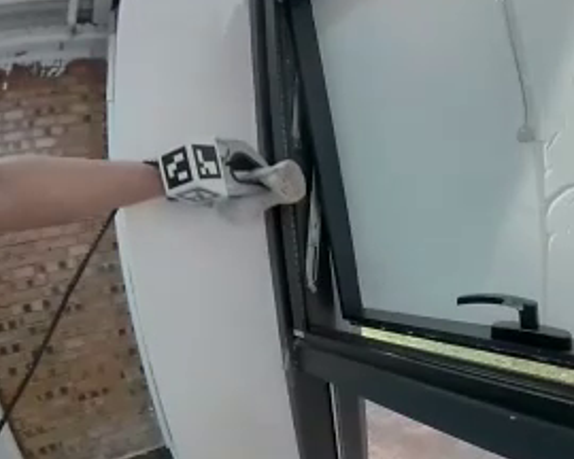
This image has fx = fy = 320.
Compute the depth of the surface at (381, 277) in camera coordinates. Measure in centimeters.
58.5 cm
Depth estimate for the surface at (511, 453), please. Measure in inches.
9.1 in
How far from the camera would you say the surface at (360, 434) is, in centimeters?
67.0 cm
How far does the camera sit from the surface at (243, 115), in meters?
0.693 m
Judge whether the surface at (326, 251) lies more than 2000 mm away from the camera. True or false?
false
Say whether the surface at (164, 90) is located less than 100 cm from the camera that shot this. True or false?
true
